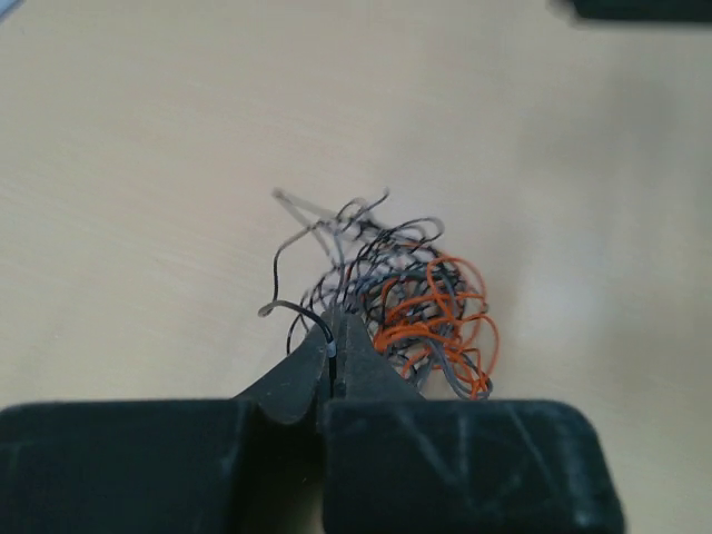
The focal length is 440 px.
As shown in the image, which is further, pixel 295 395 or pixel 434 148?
pixel 434 148

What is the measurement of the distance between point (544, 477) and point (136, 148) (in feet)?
1.16

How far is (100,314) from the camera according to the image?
0.857ft

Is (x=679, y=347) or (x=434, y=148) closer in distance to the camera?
(x=679, y=347)

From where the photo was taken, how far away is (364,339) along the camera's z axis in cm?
11.4

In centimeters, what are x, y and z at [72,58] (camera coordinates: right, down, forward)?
(-23.7, -17.8, 35.6)

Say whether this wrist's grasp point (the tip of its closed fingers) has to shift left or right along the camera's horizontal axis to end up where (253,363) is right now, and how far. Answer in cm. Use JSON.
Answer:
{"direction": "left", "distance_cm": 5.5}

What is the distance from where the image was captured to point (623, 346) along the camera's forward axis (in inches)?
10.31

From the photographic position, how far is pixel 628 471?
9.12 inches

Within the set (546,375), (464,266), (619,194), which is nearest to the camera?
(546,375)

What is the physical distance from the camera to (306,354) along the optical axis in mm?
104

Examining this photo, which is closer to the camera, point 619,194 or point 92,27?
point 619,194

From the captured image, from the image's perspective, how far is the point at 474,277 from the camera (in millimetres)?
279

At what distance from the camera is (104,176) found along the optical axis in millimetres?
305

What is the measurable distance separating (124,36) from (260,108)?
150 millimetres

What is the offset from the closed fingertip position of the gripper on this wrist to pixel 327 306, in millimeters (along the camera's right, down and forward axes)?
(-14, 4, 118)

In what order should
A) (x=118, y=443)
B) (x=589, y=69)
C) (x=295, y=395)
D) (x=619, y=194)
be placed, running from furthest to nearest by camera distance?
(x=589, y=69) → (x=619, y=194) → (x=295, y=395) → (x=118, y=443)

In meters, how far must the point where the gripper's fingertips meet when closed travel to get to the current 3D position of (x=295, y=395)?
0.07

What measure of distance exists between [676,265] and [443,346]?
180 mm

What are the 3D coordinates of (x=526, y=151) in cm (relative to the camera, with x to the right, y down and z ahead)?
(12.6, -9.1, 32.6)

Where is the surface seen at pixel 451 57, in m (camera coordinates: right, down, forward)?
(0.078, -0.184, 0.369)

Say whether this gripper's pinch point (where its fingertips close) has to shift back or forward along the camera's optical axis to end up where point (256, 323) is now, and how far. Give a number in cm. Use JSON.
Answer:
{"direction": "forward", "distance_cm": 11.2}

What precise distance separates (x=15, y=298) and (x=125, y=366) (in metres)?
0.09

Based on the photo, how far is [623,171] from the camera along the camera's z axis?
0.32 meters

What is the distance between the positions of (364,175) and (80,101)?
0.23 m

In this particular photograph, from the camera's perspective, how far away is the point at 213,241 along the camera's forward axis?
0.28m

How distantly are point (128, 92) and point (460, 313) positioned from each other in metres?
0.31
